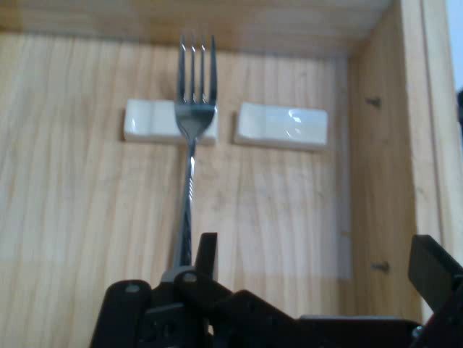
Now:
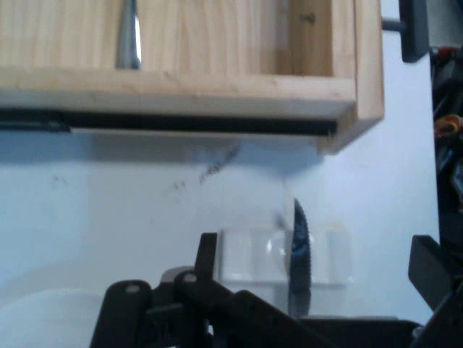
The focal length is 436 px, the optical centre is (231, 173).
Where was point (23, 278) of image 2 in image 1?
out of view
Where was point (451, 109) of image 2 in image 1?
out of view
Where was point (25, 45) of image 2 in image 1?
[68, 268]
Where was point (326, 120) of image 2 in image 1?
out of view
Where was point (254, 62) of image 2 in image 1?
[314, 293]
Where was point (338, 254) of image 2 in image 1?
out of view
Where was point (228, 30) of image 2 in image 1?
[286, 254]
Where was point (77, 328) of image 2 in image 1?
out of view
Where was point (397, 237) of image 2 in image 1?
out of view
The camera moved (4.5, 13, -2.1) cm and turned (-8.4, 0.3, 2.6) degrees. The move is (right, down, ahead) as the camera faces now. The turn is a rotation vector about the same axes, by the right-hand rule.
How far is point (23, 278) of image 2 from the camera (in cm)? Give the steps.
In image 1: out of view, so can't triangulate
Depth by eye: about 33.2 cm
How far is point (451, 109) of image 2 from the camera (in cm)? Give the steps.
In image 1: out of view, so can't triangulate
Depth by eye: about 71.5 cm
